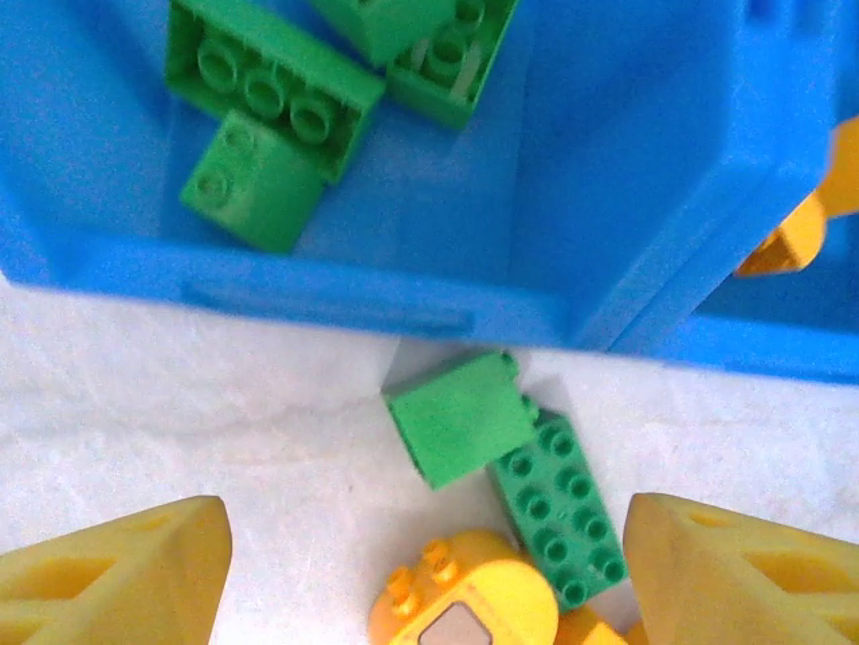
[request] Give me the side offset to the yellow lego at [473, 591], measured from the fingertips. Measure in m.
[reply] right: 0.015
[request] In this picture, the green lego at [234, 57] is left of the gripper or right?
[reply] left
[request] Looking at the image, how far left or right of the fingertips is the green brick at [466, 415] in m?
[reply] right: 0.013
